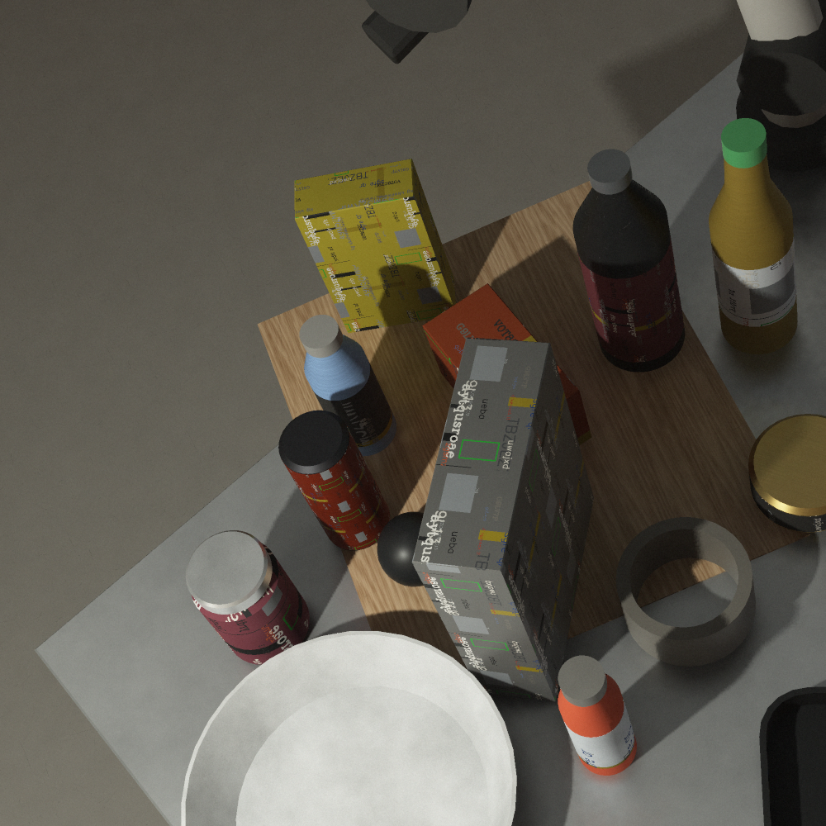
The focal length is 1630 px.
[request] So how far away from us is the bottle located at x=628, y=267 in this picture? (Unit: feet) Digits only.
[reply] 3.9
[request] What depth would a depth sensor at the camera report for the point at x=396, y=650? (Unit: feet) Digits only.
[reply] 3.9
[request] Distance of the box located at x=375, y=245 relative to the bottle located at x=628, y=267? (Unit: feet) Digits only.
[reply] 0.7
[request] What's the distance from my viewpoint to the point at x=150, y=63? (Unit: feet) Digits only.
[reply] 9.2
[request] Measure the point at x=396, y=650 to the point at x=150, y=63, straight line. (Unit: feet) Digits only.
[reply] 6.0
